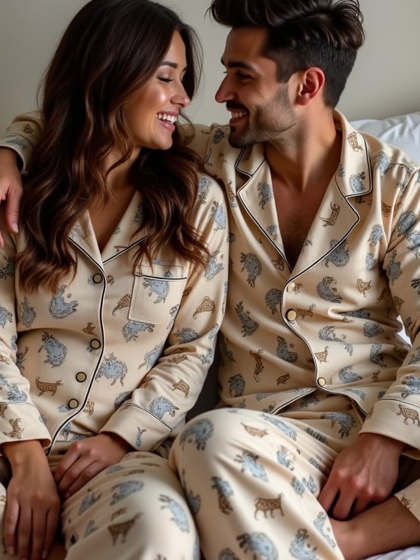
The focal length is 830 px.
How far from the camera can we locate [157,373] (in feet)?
5.68

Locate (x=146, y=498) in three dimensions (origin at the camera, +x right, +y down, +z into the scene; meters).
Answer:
(-0.10, 0.33, 1.27)

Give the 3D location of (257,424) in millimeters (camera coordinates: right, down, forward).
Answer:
(83, 251, 1445)

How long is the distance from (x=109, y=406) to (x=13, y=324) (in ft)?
0.85

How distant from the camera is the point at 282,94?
182 centimetres

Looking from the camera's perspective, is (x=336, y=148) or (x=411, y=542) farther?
(x=336, y=148)

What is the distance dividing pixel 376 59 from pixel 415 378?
3.61ft

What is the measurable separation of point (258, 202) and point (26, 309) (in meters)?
0.55

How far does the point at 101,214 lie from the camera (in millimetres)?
1789

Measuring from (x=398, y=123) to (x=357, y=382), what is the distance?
79 centimetres

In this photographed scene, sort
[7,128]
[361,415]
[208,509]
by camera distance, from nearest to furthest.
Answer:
1. [208,509]
2. [361,415]
3. [7,128]

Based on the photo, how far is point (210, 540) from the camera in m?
1.31

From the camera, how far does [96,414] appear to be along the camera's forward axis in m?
1.70

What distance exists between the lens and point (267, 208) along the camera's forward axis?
1.81m

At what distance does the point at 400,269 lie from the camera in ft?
5.78

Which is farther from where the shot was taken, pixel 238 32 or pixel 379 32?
pixel 379 32

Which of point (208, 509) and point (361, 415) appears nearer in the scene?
point (208, 509)

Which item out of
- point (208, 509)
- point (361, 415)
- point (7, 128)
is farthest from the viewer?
point (7, 128)

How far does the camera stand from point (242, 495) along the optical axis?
1.30 meters

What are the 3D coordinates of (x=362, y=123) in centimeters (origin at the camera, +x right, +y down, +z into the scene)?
(41, -42, 221)

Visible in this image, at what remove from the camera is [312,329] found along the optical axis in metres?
1.77

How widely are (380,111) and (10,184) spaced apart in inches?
47.0

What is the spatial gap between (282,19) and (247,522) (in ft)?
3.55
